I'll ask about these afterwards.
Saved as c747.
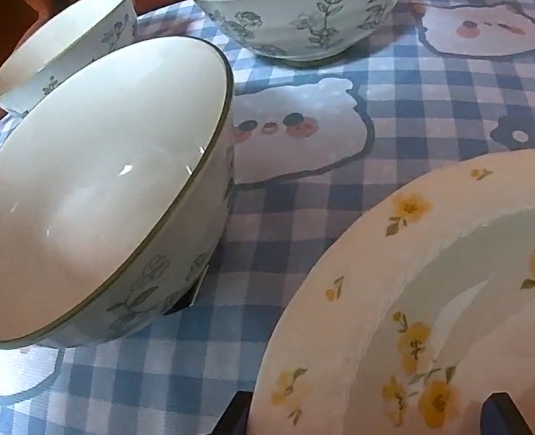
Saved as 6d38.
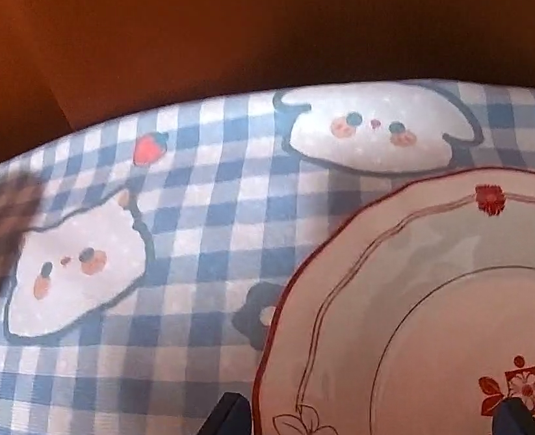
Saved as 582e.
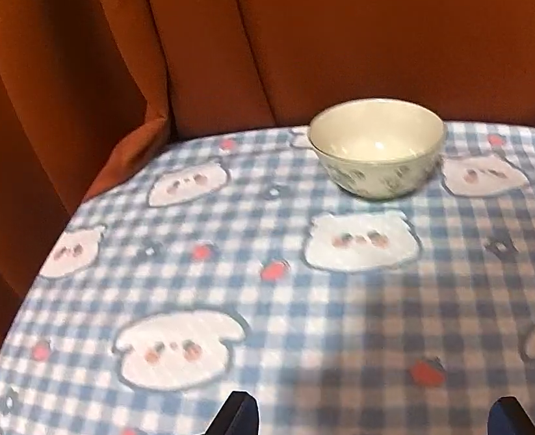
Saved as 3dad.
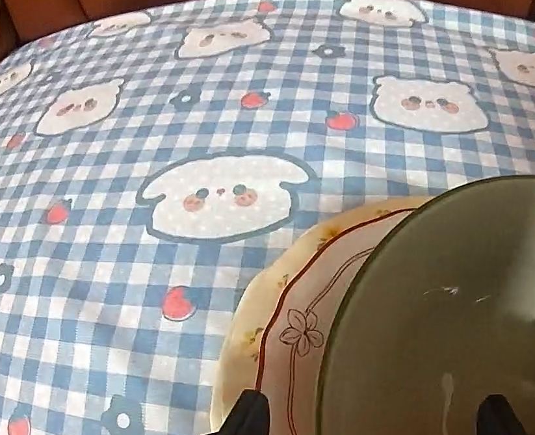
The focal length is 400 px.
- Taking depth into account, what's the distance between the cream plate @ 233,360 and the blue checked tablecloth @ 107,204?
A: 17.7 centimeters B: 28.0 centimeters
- A
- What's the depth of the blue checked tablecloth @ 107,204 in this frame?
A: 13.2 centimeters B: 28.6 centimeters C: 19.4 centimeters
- B
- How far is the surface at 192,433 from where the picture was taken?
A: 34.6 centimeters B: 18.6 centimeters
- B
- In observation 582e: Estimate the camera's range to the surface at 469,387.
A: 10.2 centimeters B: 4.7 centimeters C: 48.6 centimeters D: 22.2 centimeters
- D
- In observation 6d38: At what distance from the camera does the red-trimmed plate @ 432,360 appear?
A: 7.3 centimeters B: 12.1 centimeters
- B
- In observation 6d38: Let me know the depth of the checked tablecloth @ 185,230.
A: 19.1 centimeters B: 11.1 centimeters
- A
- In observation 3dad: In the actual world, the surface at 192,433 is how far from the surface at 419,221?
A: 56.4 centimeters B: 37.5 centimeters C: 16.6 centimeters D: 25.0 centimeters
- C
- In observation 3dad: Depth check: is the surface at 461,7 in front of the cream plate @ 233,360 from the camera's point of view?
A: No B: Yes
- A
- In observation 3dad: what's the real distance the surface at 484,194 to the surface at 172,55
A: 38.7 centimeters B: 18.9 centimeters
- A
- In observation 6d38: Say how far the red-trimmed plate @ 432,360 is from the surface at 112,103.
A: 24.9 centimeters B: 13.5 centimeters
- A
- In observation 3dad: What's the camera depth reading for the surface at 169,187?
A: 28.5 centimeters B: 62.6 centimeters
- A
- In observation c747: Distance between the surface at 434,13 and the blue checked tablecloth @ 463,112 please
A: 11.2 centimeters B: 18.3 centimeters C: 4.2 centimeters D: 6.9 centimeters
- A
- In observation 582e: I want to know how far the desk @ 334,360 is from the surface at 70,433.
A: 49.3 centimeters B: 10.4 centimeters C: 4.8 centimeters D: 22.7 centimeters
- D
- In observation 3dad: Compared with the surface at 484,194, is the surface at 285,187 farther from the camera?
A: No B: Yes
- B
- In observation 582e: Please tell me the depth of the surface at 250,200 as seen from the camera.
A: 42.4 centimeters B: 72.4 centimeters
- A
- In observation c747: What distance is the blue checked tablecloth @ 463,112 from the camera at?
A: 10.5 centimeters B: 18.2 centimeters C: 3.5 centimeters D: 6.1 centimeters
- B
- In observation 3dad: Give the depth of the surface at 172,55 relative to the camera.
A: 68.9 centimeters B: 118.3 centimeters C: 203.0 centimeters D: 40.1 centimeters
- D
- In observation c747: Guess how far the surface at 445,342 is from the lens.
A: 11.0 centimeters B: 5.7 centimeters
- A
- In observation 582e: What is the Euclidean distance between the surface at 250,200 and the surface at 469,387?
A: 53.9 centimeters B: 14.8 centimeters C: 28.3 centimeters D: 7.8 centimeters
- C
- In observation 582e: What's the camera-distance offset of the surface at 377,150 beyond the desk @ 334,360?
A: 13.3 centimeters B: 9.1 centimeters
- A
